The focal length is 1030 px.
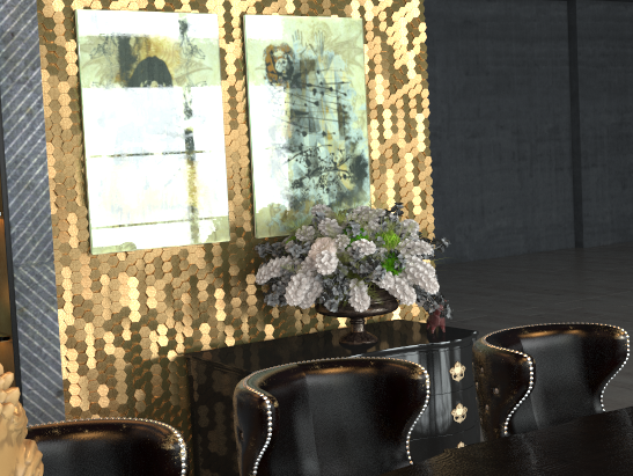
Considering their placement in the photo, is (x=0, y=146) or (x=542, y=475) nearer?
(x=542, y=475)

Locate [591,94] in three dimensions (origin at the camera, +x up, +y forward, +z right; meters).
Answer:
(2.23, 16.32, 4.26)

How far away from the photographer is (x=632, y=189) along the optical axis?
16.9 meters

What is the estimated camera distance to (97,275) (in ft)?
14.8

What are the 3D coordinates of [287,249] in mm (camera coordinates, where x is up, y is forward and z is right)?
(-54, 4775, -136)

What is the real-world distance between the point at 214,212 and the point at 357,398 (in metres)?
2.42

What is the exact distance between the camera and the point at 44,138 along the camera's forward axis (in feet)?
13.4

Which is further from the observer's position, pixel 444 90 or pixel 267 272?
pixel 444 90

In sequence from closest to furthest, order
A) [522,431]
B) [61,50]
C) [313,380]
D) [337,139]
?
[313,380]
[522,431]
[61,50]
[337,139]

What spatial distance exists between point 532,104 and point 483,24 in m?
1.52

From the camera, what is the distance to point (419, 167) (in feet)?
18.4

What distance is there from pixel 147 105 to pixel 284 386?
246 centimetres

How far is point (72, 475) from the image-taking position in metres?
1.99

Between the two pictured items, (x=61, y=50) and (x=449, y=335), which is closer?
(x=61, y=50)

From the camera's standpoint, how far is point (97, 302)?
4.53 metres

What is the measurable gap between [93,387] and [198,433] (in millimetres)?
544

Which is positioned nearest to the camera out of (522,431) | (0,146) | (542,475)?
(542,475)

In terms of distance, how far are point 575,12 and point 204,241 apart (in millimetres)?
12601

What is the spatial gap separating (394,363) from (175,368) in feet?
7.92

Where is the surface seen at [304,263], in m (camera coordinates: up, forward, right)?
(-0.11, 4.59, -0.05)

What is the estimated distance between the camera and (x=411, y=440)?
4739 mm

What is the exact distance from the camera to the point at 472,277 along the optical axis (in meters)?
13.2

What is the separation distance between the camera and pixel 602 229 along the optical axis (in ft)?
54.3
